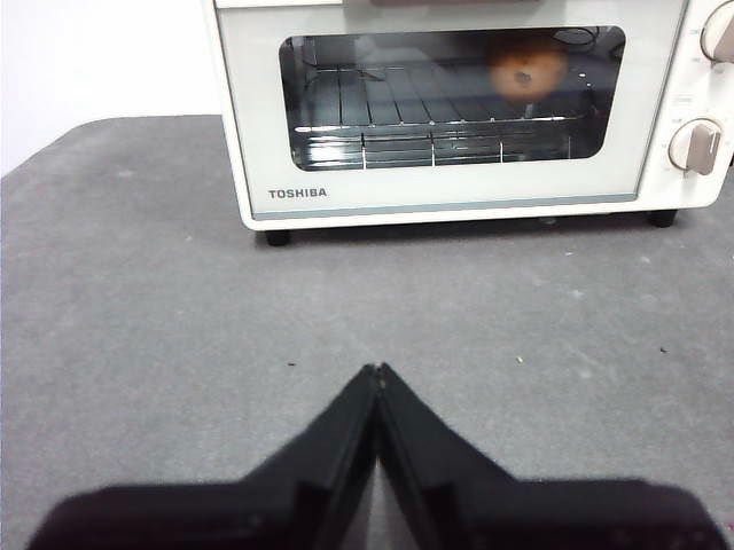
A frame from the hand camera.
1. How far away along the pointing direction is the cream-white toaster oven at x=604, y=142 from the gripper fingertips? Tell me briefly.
0.271 m from the fingertips.
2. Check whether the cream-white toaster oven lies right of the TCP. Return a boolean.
True
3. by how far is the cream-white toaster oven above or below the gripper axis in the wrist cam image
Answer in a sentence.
Nudge it 0.030 m up.
